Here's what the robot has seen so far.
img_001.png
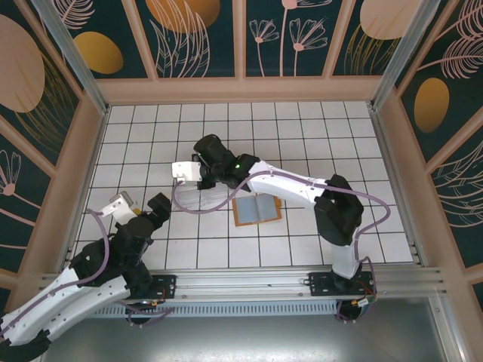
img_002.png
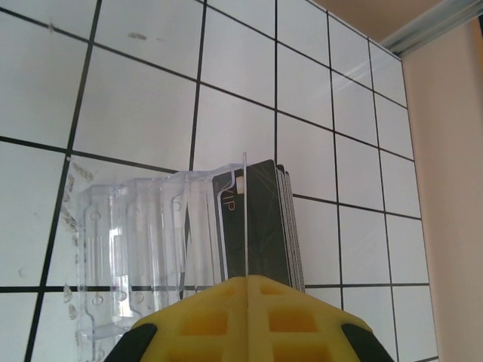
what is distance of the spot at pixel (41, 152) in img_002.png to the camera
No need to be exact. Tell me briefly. I'd say 22cm.
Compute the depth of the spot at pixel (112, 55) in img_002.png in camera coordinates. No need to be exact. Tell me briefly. Depth: 26cm.
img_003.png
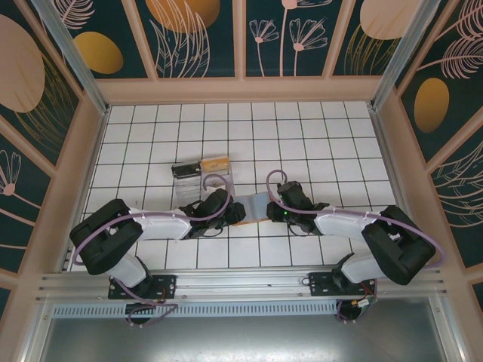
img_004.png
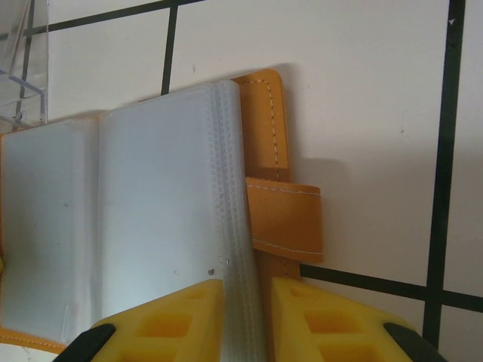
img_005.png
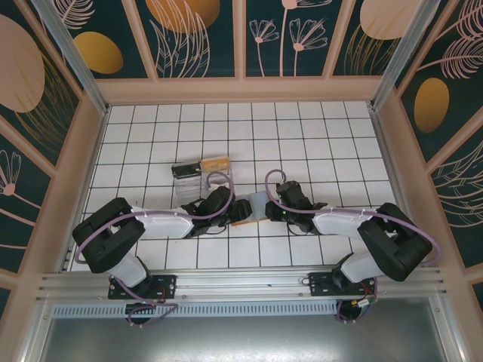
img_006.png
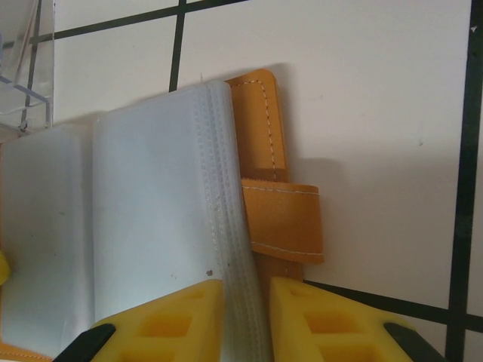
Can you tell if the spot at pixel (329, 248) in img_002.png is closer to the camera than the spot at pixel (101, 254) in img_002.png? No
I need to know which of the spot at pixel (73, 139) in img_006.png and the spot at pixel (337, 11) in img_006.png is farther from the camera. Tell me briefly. I think the spot at pixel (73, 139) in img_006.png.
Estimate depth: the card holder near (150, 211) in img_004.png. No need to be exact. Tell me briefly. It's about 11cm away.
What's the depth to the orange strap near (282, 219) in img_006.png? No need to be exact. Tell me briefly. It's 8cm away.
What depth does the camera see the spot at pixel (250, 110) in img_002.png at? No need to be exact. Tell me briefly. 33cm.
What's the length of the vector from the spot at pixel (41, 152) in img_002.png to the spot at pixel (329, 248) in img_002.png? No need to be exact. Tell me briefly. 30cm or so.
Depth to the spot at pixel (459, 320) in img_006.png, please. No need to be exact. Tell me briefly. About 8cm.
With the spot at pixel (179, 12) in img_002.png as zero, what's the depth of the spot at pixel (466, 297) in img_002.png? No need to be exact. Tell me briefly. The spot at pixel (466, 297) in img_002.png sits 12cm further back.
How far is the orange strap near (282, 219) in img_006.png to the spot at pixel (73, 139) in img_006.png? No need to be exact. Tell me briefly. ~9cm
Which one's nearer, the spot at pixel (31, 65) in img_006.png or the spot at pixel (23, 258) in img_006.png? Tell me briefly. The spot at pixel (23, 258) in img_006.png, by the look of it.
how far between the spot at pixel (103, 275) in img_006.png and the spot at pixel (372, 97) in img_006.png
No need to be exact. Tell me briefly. Best guess: 11cm.
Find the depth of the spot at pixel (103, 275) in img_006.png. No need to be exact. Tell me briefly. Approximately 11cm.
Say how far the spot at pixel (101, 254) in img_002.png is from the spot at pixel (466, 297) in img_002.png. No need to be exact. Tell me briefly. I'd say 49cm.
